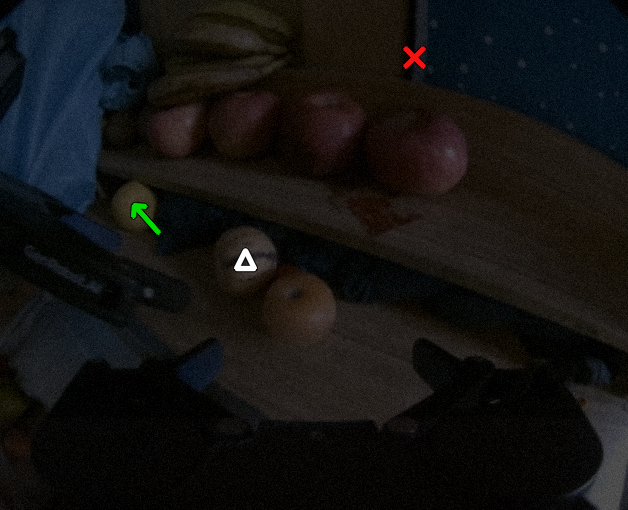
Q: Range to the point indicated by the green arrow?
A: From where the picture was taken, the point indicated by the green arrow is about 255 mm away.
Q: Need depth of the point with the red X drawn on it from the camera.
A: Measured from the camera, the point with the red X drawn on it is 181 mm away.
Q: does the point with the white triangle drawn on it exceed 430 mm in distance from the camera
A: no
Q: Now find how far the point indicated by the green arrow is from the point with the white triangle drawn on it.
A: The point with the white triangle drawn on it and the point indicated by the green arrow are 162 mm apart.
